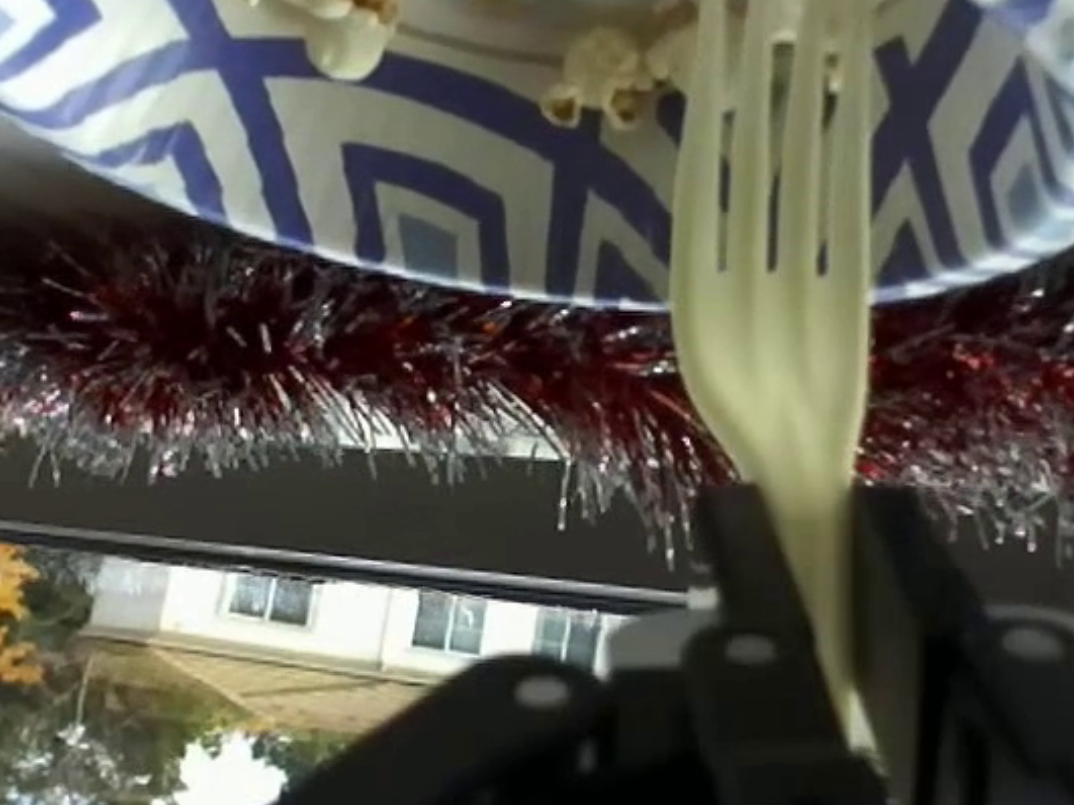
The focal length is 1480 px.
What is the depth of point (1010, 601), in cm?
46.2
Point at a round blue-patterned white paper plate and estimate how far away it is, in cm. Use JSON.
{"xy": [120, 53], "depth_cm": 20.2}
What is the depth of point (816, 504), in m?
0.161
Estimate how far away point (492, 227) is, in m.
0.240
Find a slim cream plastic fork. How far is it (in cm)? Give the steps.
Location: (767, 306)
Edge pixels: (681, 360), (867, 363)
Span in pixels = √((867 − 681)² + (363 − 360)²) = 186 px
Actual span ≈ 2.1 cm
Distance = focal length × actual span ÷ span in pixels = 1480 × 2.1 ÷ 186 = 16.7 cm
